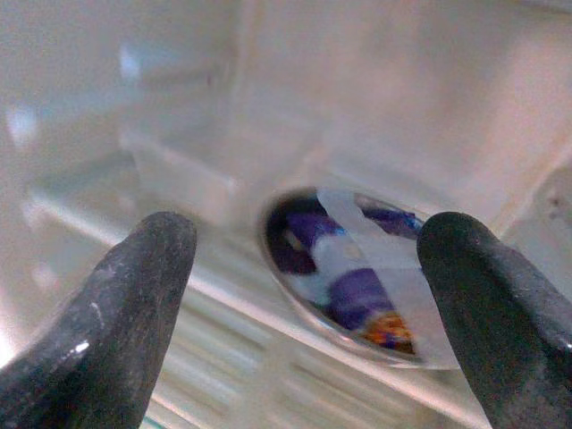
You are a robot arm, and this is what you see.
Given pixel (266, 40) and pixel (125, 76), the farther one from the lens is pixel (266, 40).
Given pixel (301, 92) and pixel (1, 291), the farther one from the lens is pixel (301, 92).
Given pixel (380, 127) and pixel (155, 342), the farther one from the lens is pixel (380, 127).
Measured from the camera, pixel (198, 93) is 35 cm away.
